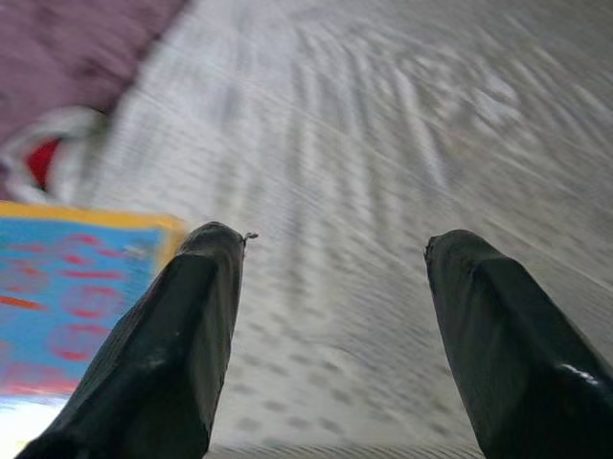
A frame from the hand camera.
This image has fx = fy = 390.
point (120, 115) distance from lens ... 40.5 cm
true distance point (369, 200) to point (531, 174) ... 18.3 cm
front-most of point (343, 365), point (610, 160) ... Point (343, 365)
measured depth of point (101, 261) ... 26.4 cm
